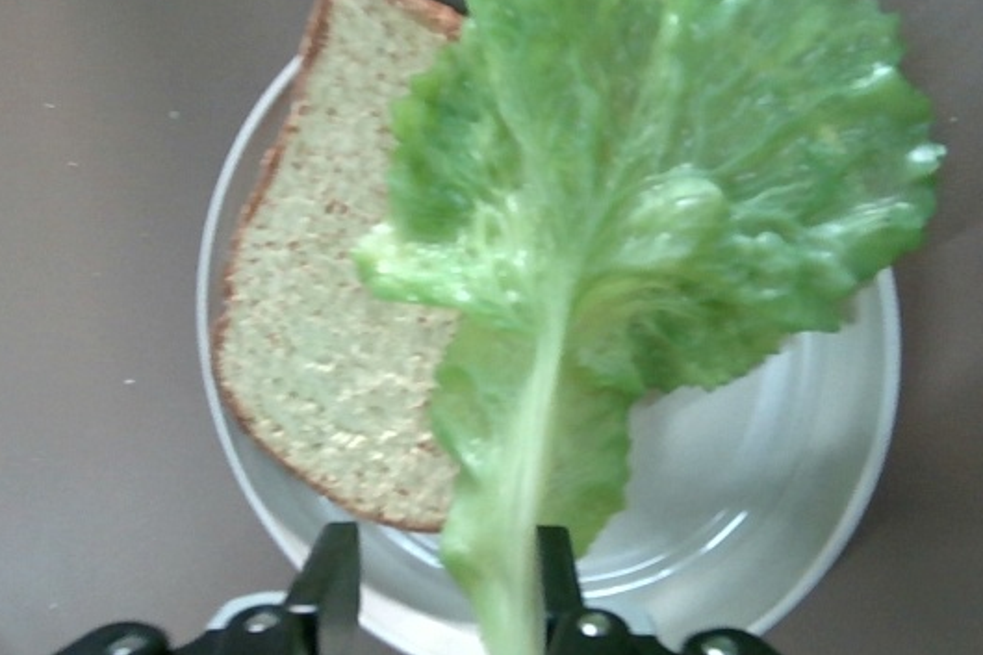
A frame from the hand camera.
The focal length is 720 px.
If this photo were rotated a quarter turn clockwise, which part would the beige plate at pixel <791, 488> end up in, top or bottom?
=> Bottom
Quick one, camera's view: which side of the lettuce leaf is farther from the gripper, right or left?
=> Right
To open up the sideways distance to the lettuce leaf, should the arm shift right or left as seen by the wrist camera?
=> Left
